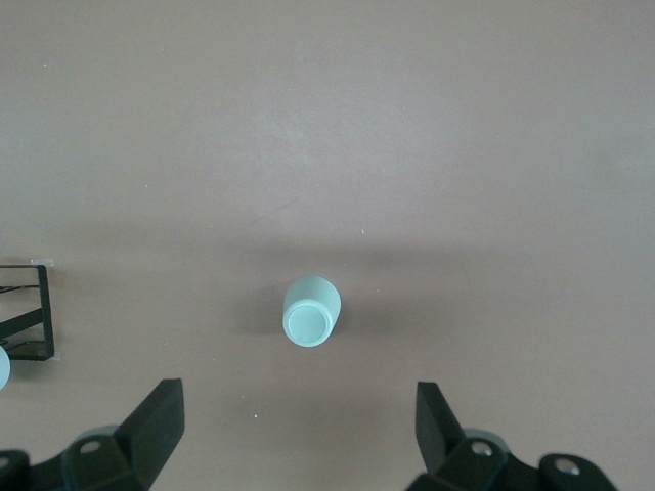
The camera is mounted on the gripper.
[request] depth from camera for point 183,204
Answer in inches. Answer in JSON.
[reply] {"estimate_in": 20.2}
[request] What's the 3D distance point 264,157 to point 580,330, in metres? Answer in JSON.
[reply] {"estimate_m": 0.476}
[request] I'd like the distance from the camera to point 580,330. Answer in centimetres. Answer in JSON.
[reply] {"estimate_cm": 52.4}
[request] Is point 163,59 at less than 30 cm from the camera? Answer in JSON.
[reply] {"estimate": false}
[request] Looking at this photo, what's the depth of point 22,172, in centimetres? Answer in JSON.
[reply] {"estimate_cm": 51.2}
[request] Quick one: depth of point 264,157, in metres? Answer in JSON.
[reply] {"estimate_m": 0.502}
